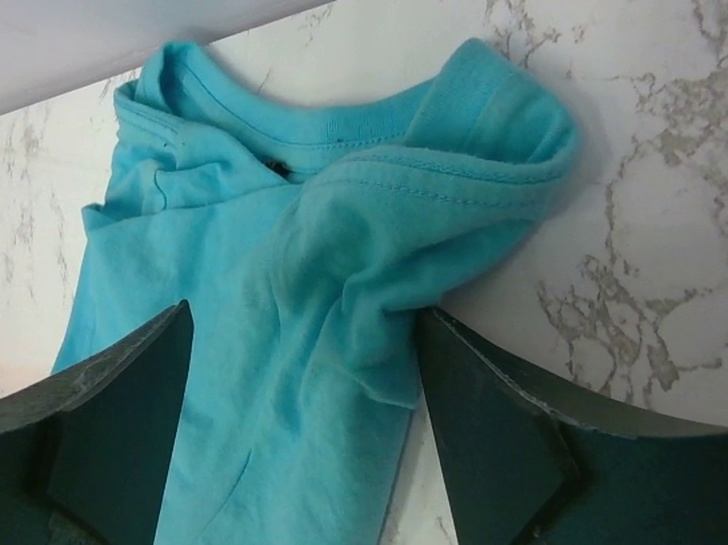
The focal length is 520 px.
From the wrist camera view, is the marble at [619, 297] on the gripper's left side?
no
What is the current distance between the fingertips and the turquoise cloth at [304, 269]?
approx. 1.4 cm
